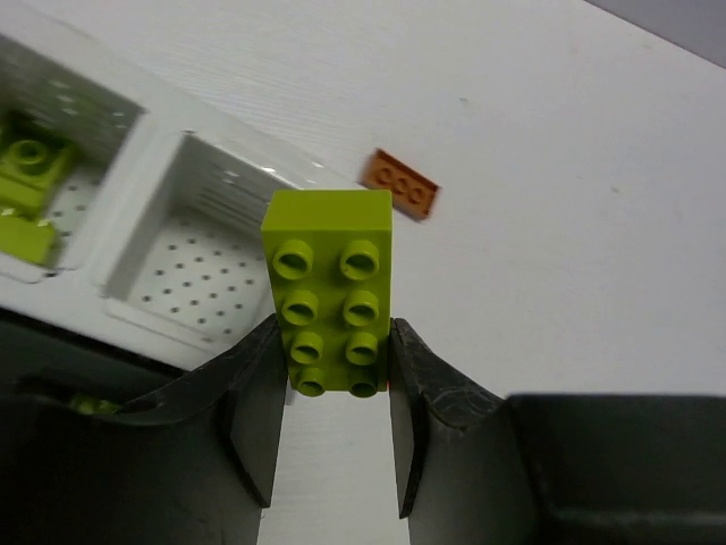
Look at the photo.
**Question:** need width of the green brick located at <326, 239>
Answer in cm.
**Answer:** 3.1 centimeters

**Question:** If I'm looking through this camera, how far away is the orange brick located at <414, 192> in cm?
**Answer:** 37.3 centimeters

**Question:** How much is the distance from the slotted white plastic box located at <160, 273> to the orange brick located at <414, 192> in cm?
**Answer:** 20.8 centimeters

